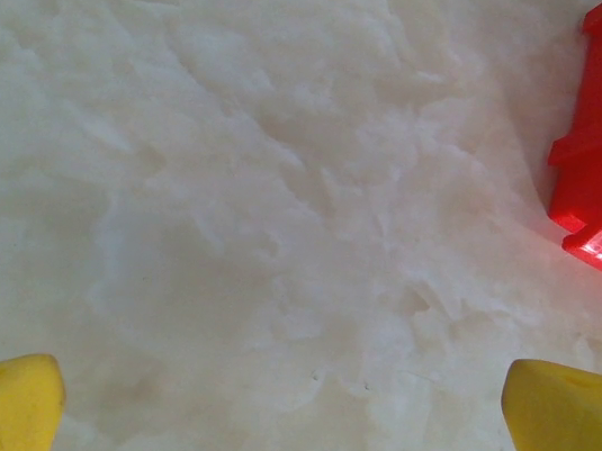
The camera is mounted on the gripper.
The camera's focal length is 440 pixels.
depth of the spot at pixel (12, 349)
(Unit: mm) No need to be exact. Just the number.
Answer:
138
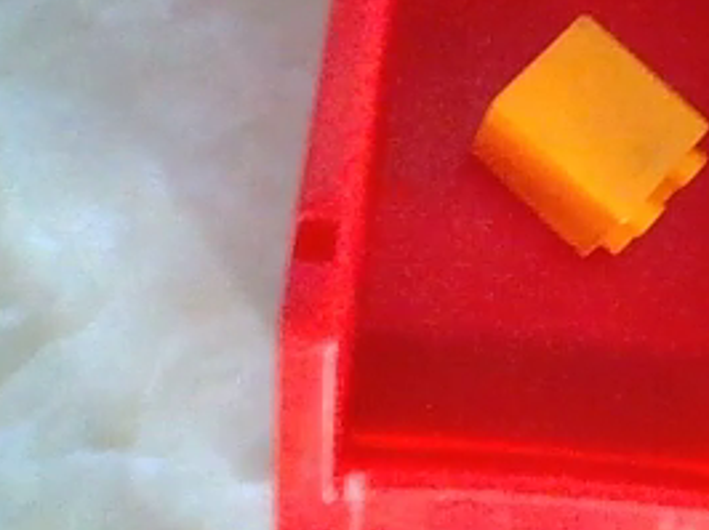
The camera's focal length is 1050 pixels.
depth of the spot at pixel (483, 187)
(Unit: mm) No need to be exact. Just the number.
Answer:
254
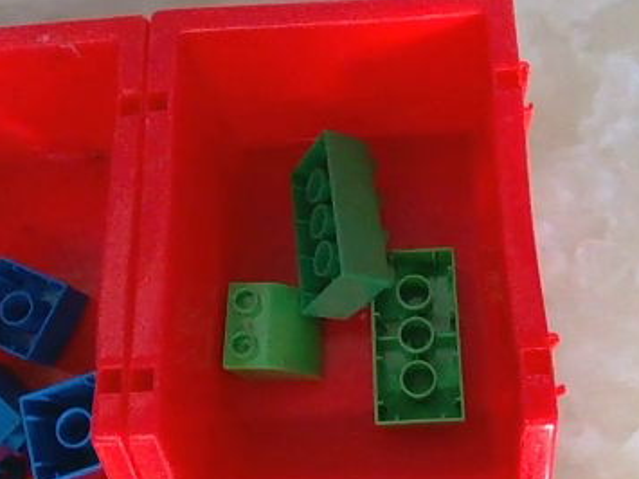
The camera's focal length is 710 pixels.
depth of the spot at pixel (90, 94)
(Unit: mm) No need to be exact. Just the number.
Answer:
277
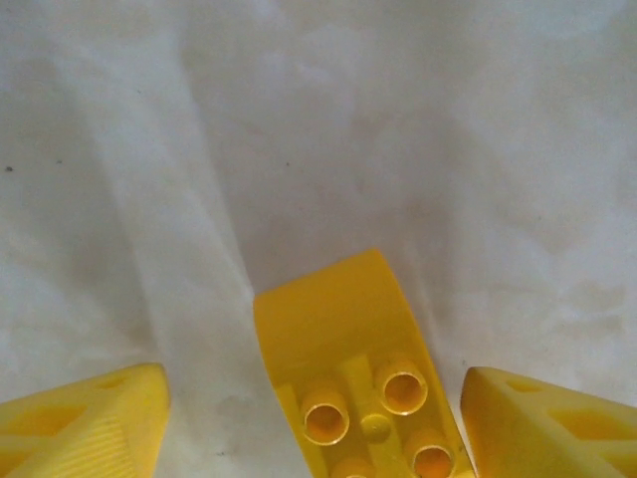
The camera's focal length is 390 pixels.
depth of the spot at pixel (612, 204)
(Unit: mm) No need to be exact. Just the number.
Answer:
94
